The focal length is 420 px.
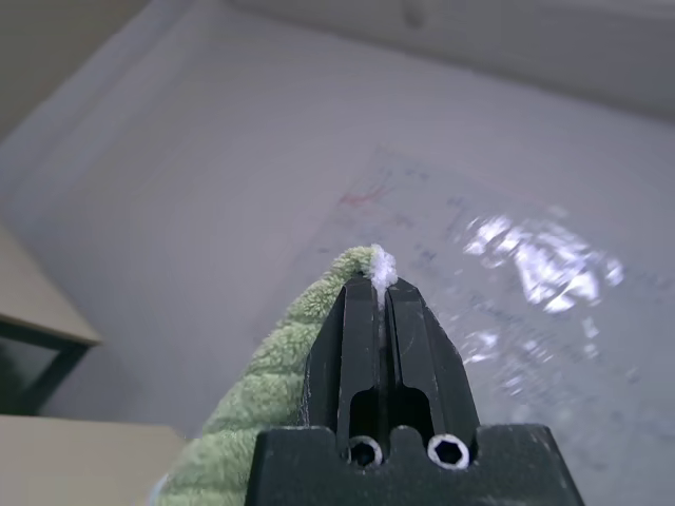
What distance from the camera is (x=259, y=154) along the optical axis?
177.1 centimetres

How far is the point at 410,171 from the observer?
1532mm

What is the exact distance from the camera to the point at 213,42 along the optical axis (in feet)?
7.188

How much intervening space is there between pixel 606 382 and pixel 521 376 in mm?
214

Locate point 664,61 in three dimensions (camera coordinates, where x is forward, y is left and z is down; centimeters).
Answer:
(126.5, -104.1, -60.2)

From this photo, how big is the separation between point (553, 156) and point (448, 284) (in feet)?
1.947

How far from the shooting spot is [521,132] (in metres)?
1.482

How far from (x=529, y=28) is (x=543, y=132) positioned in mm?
363

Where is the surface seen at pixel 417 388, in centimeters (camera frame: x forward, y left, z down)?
(7.8, -1.6, 2.6)

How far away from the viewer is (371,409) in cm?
8.1

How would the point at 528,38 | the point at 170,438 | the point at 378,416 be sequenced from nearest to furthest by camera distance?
1. the point at 378,416
2. the point at 170,438
3. the point at 528,38

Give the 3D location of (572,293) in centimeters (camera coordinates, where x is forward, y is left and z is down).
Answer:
(121.0, -71.5, 11.6)

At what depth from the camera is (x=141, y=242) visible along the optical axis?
1.731 m

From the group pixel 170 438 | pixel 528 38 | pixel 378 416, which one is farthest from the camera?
pixel 528 38

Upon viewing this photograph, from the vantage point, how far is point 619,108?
56.09 inches

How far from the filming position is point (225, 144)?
1847mm

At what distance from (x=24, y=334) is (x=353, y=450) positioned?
1.424 meters

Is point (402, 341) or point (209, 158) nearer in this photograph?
point (402, 341)

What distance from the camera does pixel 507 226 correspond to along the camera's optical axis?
4.424ft

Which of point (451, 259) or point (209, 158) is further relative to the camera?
point (209, 158)

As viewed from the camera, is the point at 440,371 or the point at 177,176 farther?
the point at 177,176

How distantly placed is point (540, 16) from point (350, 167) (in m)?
0.824

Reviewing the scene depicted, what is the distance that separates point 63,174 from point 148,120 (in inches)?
19.28
